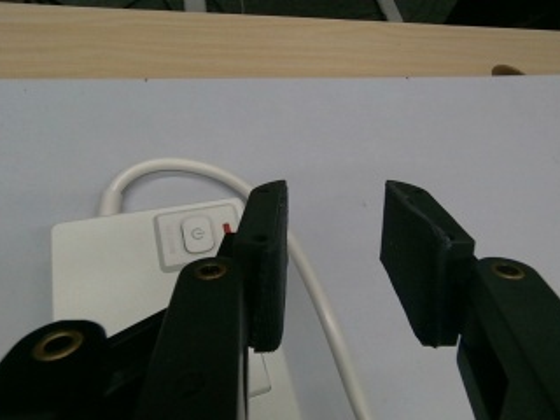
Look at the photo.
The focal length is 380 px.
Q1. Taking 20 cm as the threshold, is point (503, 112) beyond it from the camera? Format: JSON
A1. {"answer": true}

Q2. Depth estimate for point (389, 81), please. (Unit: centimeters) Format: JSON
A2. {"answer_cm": 29.8}

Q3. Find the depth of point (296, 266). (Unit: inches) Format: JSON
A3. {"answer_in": 8.2}

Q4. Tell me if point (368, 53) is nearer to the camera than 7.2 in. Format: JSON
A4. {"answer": false}

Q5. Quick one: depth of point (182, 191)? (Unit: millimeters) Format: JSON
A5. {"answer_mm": 219}

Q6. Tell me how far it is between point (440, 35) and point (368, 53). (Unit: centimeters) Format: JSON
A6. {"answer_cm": 9.8}

